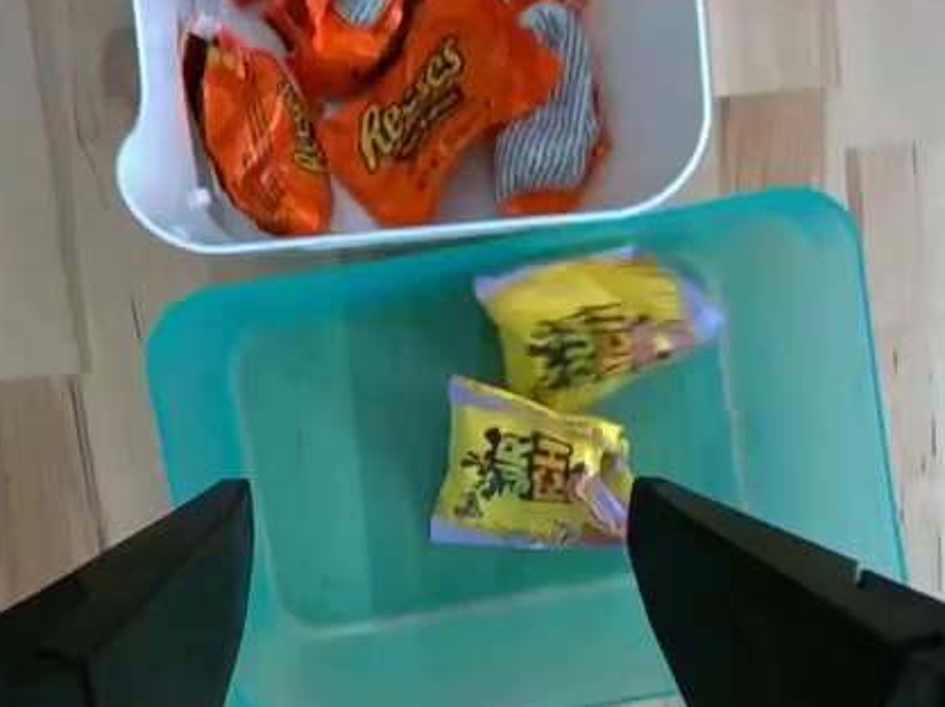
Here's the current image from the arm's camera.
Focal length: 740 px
### What advance is still needed to bring the fingertips level with the light teal bin at (320, 406) (centimeters)?
About 13.8 centimetres, forward only.

### Does the extended centerline of the gripper come within 2 centimetres of the light teal bin at (320, 406)?
Nope.

